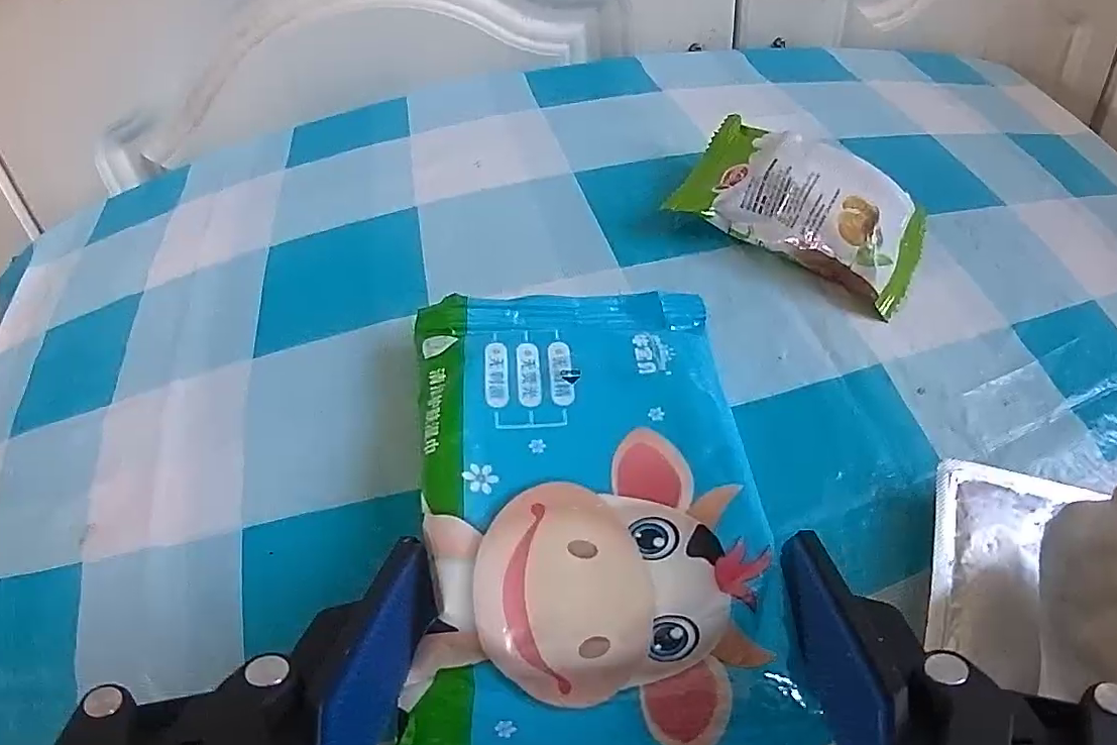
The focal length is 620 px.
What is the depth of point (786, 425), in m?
0.146
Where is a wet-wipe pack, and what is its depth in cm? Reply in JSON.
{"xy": [607, 646], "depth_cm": 10.1}
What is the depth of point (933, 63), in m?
0.306
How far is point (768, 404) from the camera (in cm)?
15.0
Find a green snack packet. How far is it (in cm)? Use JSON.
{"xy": [815, 204], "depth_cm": 16.7}
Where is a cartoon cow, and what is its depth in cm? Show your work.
Position in the image: (591, 596)
Edge pixels: (430, 551), (729, 605)
Size in pixels = √((729 - 430)² + (605 - 551)²) = 304 px
Real size ≈ 5.6 cm
Depth = focal length · real size / size in pixels = 620 · 5.6 / 304 = 11.4 cm
